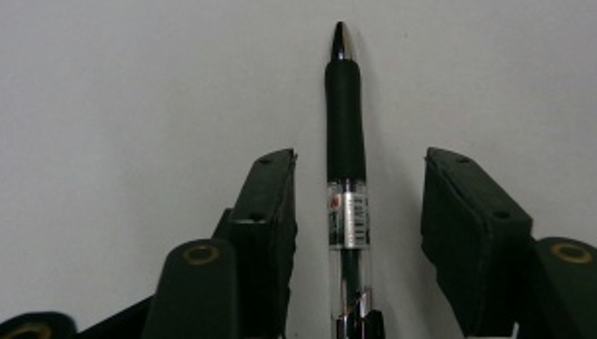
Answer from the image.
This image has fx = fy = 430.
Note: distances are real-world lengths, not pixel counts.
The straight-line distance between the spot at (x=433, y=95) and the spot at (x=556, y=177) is 44 mm.
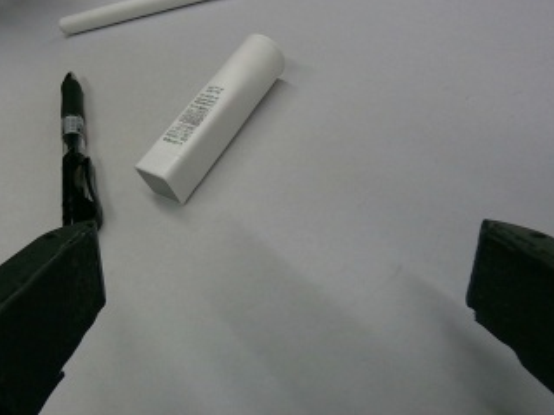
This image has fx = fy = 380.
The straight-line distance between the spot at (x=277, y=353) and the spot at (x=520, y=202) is 94 mm.
